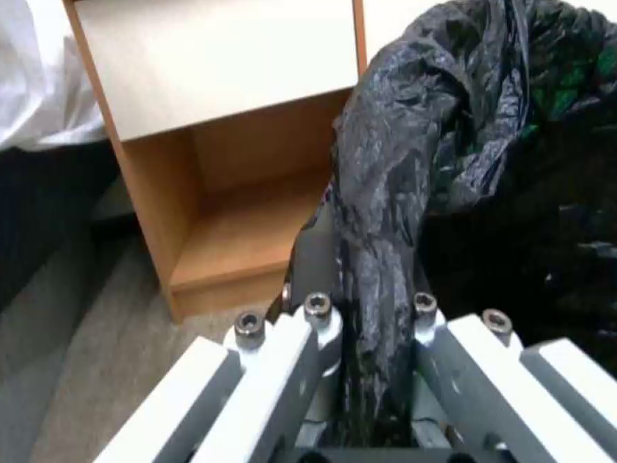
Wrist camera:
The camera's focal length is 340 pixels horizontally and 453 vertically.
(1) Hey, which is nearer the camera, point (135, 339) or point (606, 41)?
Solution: point (606, 41)
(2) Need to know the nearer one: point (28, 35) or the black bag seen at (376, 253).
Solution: the black bag seen at (376, 253)
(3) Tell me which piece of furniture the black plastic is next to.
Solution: The black plastic is next to a wooden cabinet with a pale front panel.
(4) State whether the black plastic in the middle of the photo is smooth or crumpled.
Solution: The black plastic is crumpled.
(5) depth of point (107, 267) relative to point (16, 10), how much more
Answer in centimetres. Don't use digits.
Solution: fifty-two centimetres
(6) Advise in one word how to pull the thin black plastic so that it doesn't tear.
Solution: Gently
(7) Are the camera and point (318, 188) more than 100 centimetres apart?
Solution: no
